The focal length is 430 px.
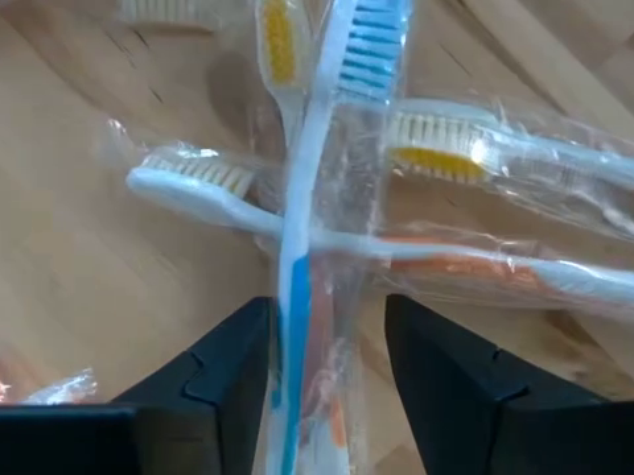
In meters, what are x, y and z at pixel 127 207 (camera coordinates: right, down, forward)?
(-0.055, -0.009, 0.120)

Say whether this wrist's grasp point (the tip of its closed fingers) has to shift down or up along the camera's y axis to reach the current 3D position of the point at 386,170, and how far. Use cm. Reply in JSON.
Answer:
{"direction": "up", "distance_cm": 3.5}

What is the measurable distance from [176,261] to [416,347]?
0.071m

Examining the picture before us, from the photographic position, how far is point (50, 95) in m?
0.118

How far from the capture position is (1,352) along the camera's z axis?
13.0 centimetres

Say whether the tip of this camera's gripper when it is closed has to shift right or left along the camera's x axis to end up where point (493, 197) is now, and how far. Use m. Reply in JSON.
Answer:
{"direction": "right", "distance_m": 0.039}

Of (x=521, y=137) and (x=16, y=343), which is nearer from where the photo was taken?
(x=521, y=137)

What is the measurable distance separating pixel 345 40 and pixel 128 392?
0.079 meters

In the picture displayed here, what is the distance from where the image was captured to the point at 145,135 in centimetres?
11.7

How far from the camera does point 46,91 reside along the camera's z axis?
0.387ft

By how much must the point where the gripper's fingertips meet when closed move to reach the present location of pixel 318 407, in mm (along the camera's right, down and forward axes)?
(-4, 26, 1)

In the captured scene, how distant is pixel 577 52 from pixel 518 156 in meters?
0.029

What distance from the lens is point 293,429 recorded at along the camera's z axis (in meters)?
0.106

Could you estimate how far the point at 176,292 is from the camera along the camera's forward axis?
0.122m

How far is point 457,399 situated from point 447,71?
7.9cm

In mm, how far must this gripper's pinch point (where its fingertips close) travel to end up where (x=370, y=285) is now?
12

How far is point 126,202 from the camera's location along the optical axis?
120mm

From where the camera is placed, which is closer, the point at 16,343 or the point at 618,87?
the point at 618,87

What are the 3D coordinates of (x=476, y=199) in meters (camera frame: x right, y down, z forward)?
(0.039, -0.009, 0.108)

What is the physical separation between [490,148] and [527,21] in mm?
33

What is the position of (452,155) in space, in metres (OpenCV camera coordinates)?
(0.032, -0.020, 0.103)

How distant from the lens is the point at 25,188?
123 mm

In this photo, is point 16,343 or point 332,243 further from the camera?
point 16,343

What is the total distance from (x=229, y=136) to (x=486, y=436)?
3.55 inches

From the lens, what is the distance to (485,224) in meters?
0.108
